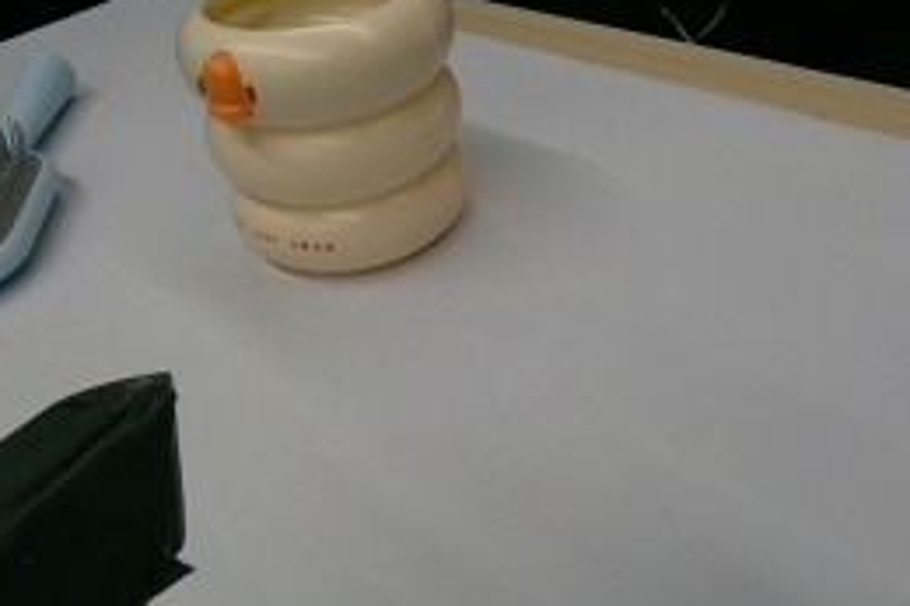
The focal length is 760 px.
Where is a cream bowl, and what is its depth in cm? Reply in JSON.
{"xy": [330, 26], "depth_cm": 25.3}
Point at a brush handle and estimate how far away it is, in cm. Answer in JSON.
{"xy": [47, 82], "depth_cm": 44.4}
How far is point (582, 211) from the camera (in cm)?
33.3
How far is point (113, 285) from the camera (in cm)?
32.4
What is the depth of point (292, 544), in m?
0.22
